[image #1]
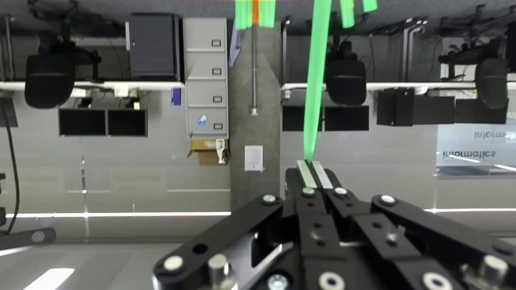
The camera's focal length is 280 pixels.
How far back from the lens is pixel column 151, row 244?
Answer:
375 centimetres
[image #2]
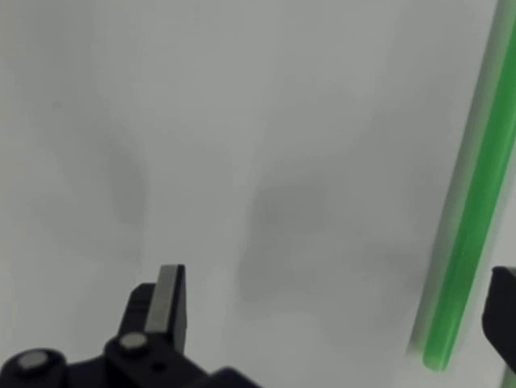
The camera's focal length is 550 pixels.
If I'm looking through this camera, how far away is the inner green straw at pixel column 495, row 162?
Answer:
16 centimetres
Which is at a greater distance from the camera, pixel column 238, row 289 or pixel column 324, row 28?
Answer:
pixel column 238, row 289
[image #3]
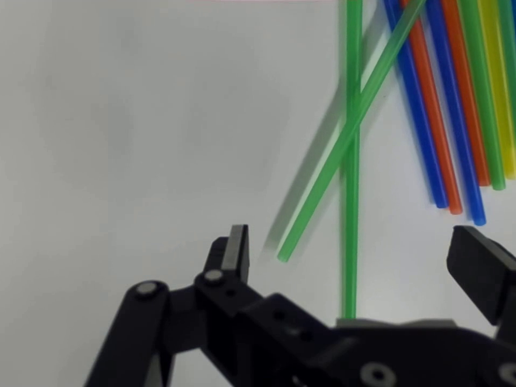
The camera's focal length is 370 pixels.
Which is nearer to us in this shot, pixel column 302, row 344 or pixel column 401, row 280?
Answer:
pixel column 302, row 344
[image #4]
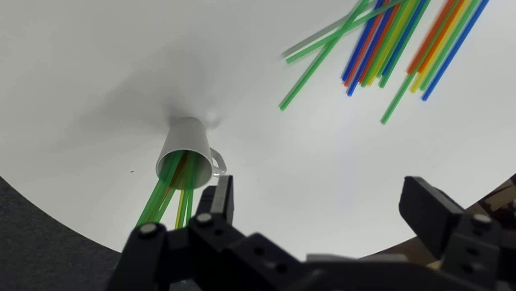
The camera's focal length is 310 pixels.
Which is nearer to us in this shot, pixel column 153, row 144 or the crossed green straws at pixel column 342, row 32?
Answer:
the crossed green straws at pixel column 342, row 32
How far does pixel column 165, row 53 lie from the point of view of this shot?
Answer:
46 centimetres
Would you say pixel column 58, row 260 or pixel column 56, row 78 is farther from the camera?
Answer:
pixel column 58, row 260
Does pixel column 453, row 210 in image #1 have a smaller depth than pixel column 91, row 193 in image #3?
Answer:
no
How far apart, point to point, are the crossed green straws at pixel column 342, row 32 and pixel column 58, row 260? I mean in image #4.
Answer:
216 centimetres
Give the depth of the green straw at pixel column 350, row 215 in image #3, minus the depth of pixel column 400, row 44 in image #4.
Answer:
-27 centimetres
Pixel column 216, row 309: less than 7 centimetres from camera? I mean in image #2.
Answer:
no
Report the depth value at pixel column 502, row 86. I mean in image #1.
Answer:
271 centimetres
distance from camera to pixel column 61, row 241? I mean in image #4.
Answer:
181 centimetres
